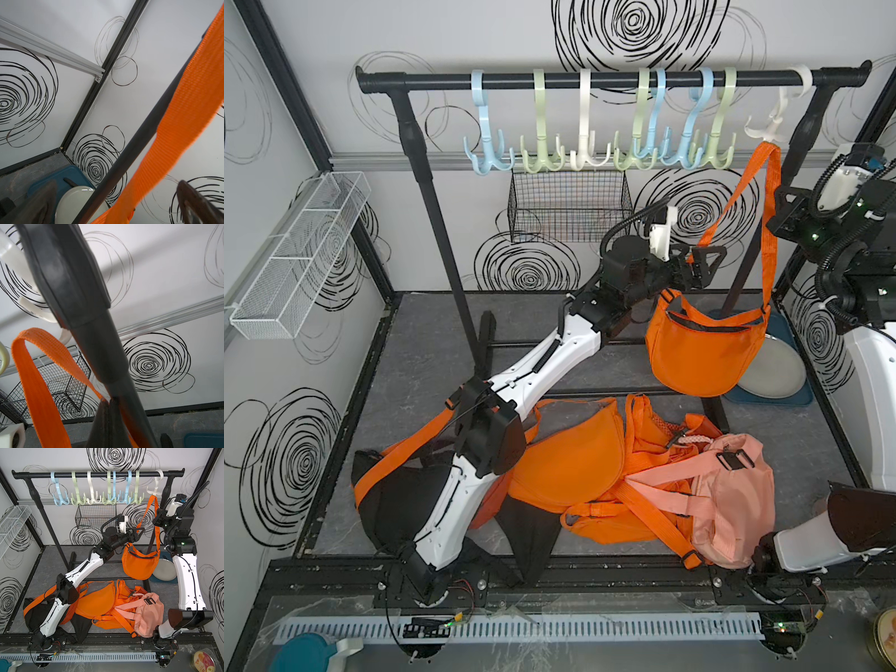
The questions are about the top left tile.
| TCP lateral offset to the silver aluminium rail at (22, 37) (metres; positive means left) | +0.189 |
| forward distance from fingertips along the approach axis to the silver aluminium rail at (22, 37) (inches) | 8.9 |
